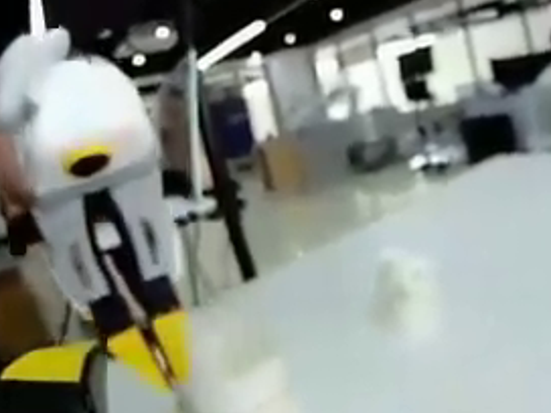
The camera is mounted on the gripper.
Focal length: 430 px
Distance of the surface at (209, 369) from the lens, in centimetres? It's about 22.7 centimetres away.
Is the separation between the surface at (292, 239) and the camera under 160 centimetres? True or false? false
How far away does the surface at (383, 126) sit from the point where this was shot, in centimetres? Close to 529.5 centimetres.
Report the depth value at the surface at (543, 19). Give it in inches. Depth: 170.9 inches.
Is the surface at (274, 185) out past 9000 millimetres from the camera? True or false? false
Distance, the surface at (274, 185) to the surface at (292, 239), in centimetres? approx 188.0 centimetres
